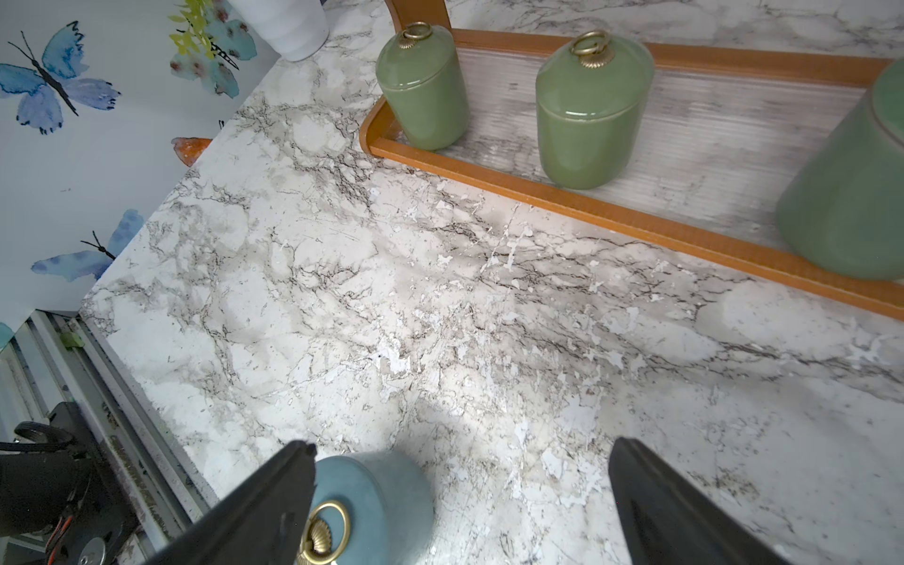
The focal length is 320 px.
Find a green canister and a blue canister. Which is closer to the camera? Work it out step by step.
Green canister: pixel (594, 77), depth ≈ 20.0 cm
Blue canister: pixel (368, 524), depth ≈ 16.0 cm
Compare the depths: 16.0 < 20.0
Answer: blue canister
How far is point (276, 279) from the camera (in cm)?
35.3
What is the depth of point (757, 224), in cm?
23.2
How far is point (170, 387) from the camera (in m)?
0.341
